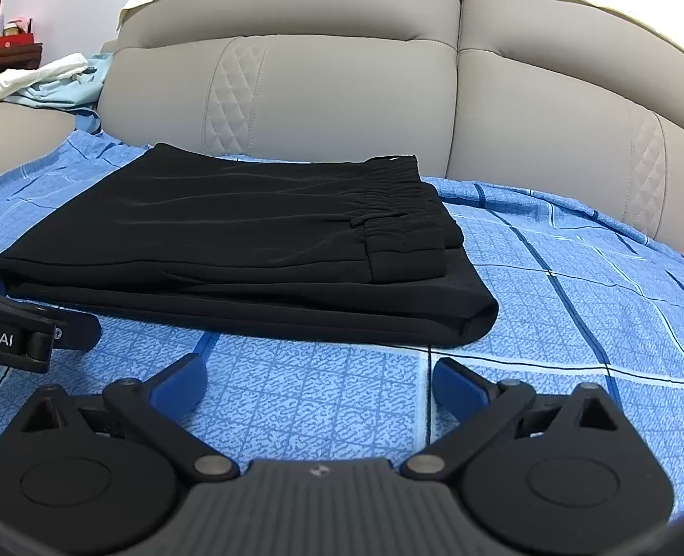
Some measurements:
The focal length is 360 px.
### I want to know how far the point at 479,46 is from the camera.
46.8 centimeters

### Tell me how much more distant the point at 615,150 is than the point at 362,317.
24.2 centimeters

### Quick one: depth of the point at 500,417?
7.2 centimeters

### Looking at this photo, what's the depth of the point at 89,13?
77.4 centimeters

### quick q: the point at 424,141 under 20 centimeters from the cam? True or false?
false

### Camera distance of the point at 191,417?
13.1 centimeters

